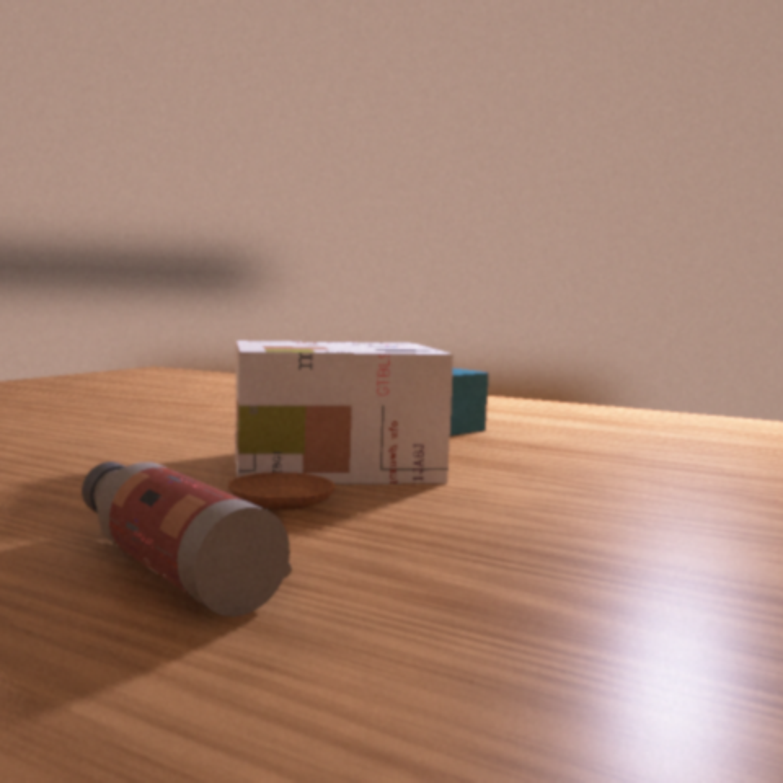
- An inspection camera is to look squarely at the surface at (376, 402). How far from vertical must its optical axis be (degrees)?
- Approx. 90°.
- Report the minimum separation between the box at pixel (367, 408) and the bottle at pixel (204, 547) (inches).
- Approx. 4.1 inches.
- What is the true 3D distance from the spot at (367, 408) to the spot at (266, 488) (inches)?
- Approx. 3.6 inches.
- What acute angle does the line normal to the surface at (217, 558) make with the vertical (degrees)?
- Approx. 90°.
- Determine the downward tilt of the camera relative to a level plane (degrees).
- Approx. 7°.
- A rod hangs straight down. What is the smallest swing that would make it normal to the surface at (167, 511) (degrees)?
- Approx. 48°.
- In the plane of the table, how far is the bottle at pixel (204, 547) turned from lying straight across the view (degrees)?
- Approx. 48°.
